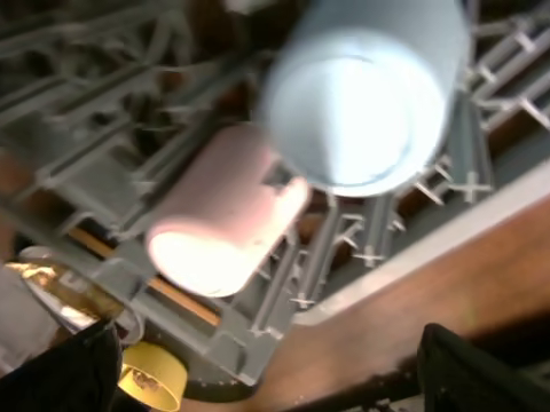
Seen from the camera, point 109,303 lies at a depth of 47 cm.
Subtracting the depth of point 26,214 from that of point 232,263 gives -6 cm.
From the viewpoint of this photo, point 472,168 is 15 cm away.
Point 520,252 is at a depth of 25 cm.
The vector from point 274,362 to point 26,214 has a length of 33 cm.
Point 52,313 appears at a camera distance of 57 cm.
